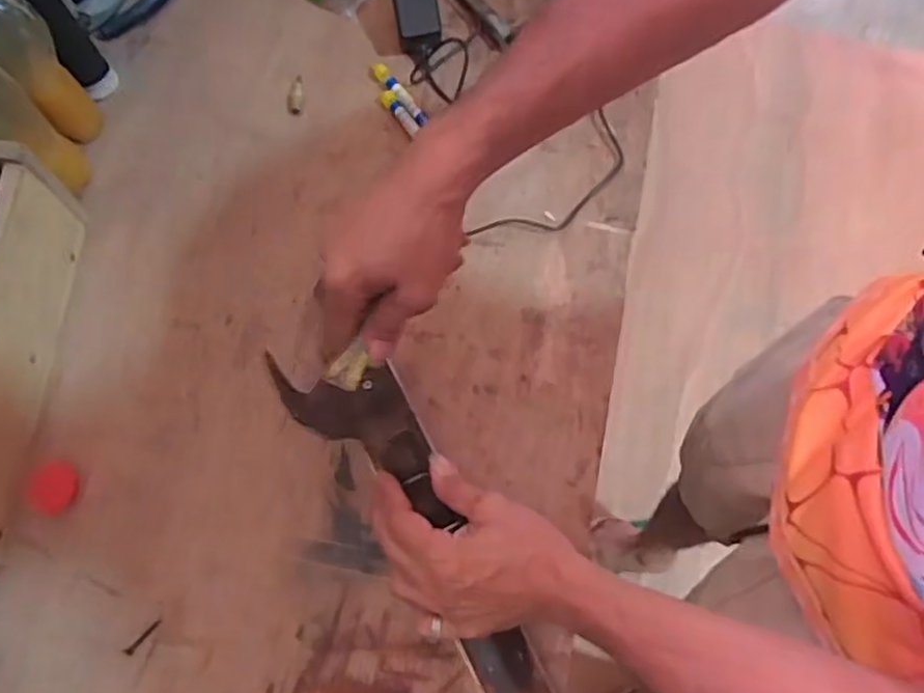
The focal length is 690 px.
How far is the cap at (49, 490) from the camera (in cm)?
57.6
